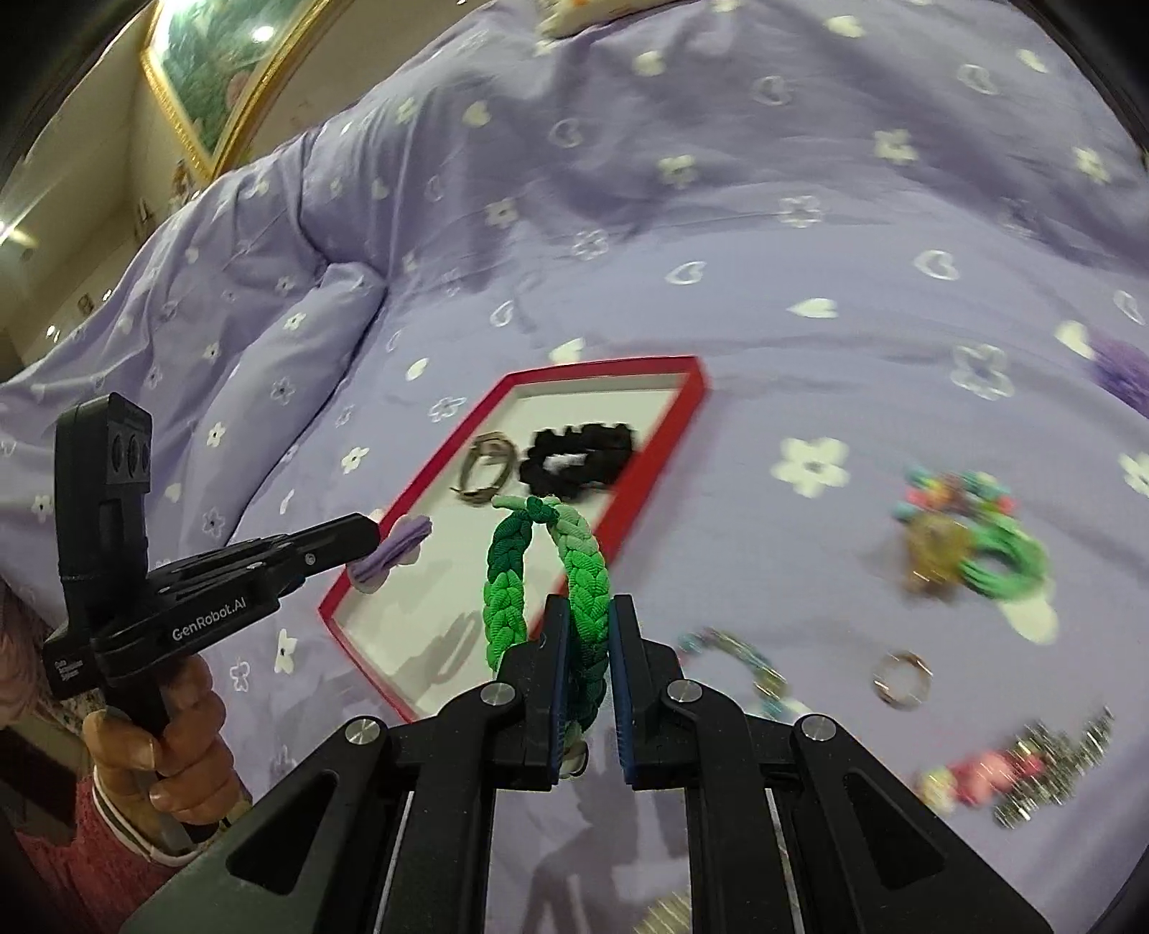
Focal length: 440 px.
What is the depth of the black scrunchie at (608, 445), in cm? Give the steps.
Real span ≈ 4.7 cm
Edges: (573, 427), (580, 495)
Span in the image = sqrt((580 - 573)^2 + (495 - 427)^2) = 68 px
Distance = focal length * real span / span in the image = 440 * 4.7 / 68 = 30.4 cm
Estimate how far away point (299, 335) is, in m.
0.615
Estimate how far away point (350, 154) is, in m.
0.514
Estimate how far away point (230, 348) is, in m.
0.634
